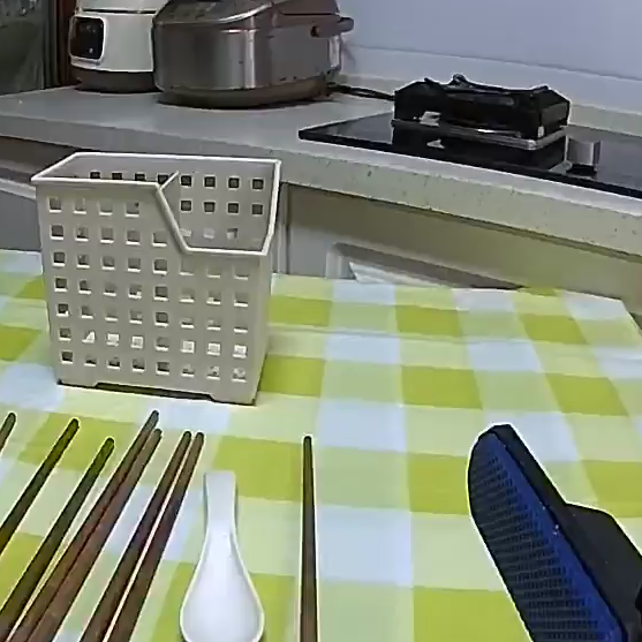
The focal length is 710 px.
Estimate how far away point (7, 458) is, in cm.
40.1
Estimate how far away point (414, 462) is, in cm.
40.0
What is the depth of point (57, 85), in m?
1.68
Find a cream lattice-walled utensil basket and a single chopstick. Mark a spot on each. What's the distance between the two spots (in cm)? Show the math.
Cream lattice-walled utensil basket: at (155, 276), depth ≈ 44.2 cm
Single chopstick: at (304, 631), depth ≈ 28.0 cm
Offset in the image plane ≈ 17.0 cm
Depth offset = 44.2 - 28.0 = 16.2 cm
Straight-line distance = sqrt(offset in the image plane^2 + depth offset^2) = sqrt(17.0^2 + 16.2^2) = 23.5 cm
